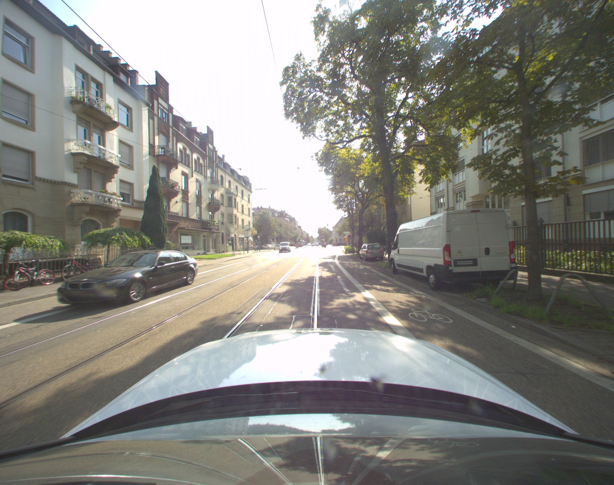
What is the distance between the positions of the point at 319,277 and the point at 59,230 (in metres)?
17.9

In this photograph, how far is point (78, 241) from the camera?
16.1 meters

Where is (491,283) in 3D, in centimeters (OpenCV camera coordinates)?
(493, 114, 628)

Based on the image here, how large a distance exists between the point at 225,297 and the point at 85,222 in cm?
1849

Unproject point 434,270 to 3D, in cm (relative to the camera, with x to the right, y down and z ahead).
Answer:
(402, 95, 751)

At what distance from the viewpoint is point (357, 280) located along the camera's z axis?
927 cm

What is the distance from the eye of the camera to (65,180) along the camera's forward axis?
15.5 m

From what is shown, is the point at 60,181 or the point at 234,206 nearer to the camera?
the point at 60,181

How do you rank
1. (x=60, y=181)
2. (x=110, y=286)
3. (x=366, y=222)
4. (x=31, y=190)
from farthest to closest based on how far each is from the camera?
(x=366, y=222)
(x=60, y=181)
(x=31, y=190)
(x=110, y=286)

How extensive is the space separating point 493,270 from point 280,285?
6.66 meters

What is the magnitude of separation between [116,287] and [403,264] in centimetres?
1018

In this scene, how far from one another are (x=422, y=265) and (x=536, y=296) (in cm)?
333

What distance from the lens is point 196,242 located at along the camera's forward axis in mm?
32646

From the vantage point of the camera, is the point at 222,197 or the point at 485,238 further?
the point at 222,197

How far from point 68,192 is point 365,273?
797 inches

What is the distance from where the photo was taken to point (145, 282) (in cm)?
676

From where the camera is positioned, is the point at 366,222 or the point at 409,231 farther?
the point at 366,222

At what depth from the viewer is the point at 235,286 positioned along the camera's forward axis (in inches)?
335

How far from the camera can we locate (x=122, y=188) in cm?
2065

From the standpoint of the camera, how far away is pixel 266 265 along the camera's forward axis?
16.8 meters

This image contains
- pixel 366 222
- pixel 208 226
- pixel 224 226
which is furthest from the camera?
pixel 224 226

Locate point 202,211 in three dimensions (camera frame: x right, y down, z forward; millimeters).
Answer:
(-16259, -4452, 34412)

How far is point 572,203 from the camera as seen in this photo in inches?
523
